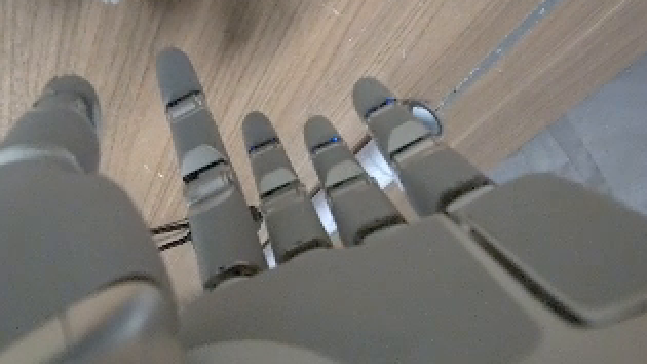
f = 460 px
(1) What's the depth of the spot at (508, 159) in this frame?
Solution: I'd say 0.655m.
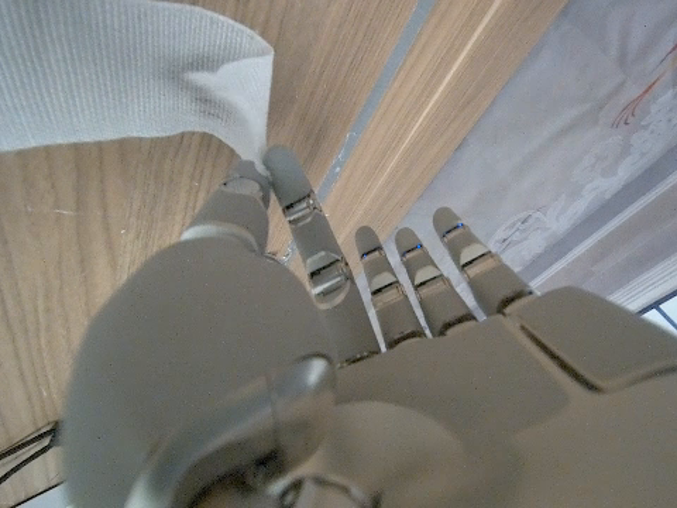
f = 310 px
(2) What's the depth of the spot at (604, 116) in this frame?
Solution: I'd say 0.354m.
